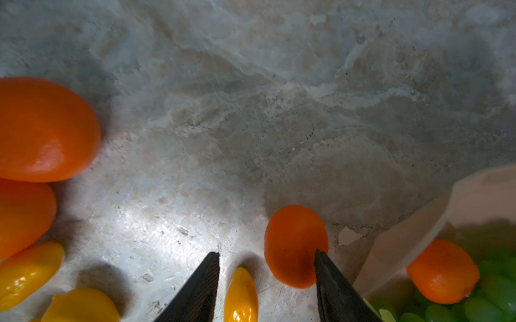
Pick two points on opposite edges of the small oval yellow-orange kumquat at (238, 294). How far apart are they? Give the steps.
Real size ≈ 2.0 cm
Edges: (226, 294), (257, 294)
Apparent size = 257 - 226 = 31 px
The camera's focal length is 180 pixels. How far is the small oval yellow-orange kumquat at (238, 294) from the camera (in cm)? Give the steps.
Distance = focal length · real size / apparent size = 180 · 2.0 / 31 = 11.6 cm
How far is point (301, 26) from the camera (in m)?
0.110
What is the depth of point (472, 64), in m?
0.136
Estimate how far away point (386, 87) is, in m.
0.126
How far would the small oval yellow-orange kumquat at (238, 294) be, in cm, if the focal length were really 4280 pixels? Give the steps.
Distance = focal length · real size / apparent size = 4280 · 2.0 / 31 = 276.1 cm
